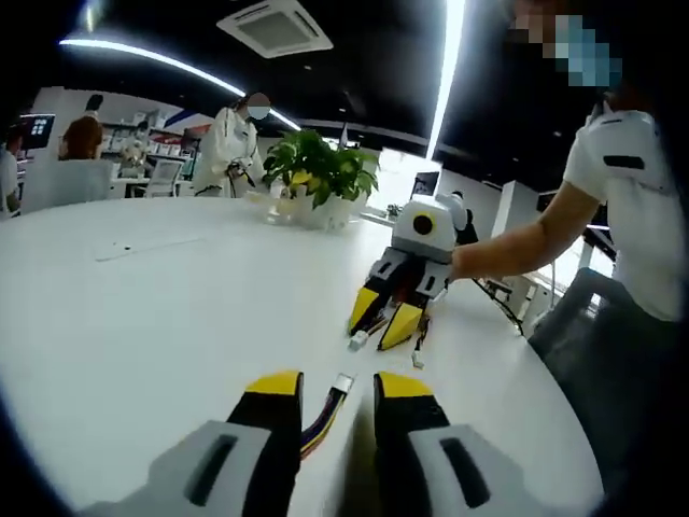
the spot at x=304, y=357 z-depth	0.15 m
farther from lens, the spot at x=373, y=457 or the white round table at x=162, y=313	the white round table at x=162, y=313
the small white connector at x=342, y=382 depth from viewpoint	0.14 m
depth order the spot at x=237, y=126 vs the potted green plant at x=318, y=171 - farther	the spot at x=237, y=126
3D dist the small white connector at x=342, y=382 to the spot at x=237, y=126	1.59 m
